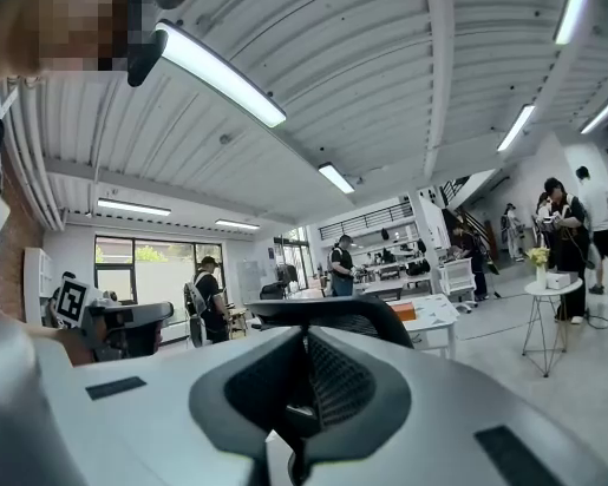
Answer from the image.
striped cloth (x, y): Striped cloth not visible
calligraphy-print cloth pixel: No calligraphy-print cloth visible
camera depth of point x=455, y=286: 2.36 meters
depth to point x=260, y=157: 2.43 meters
